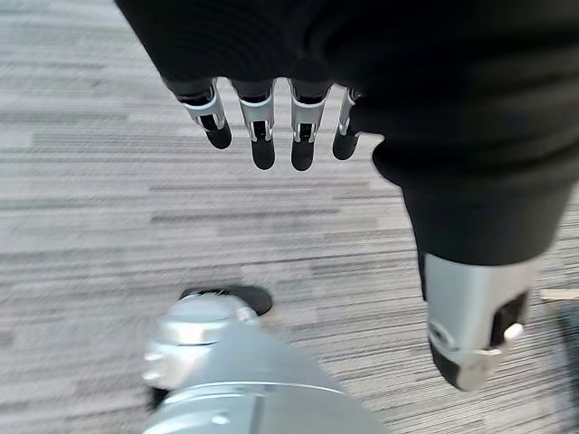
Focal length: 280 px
1. Could you check if the spot at pixel (x=77, y=357) is closer to the camera than 20 cm? (Y/N)
N
2. What's the camera depth reading for the spot at pixel (x=369, y=400) (cm)?
Approx. 58.5 cm
3. What's the distance to the spot at pixel (x=372, y=202) from the camera position (cm)?
Approx. 66.6 cm
